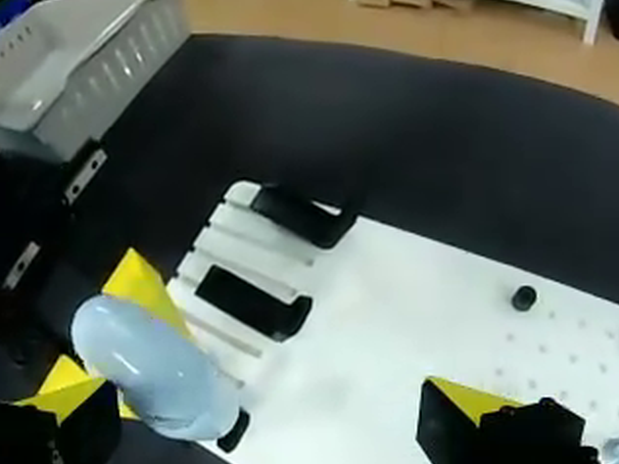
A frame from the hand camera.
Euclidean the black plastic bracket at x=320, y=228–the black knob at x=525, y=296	119 mm
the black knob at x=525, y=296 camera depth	189 mm
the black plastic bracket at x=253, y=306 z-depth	209 mm
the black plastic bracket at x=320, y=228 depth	231 mm
